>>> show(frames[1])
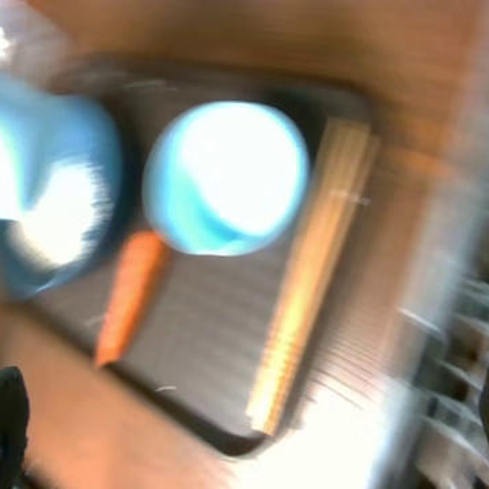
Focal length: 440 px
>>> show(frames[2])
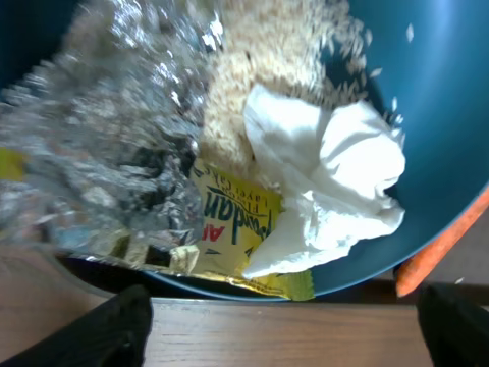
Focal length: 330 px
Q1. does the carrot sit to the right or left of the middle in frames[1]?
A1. left

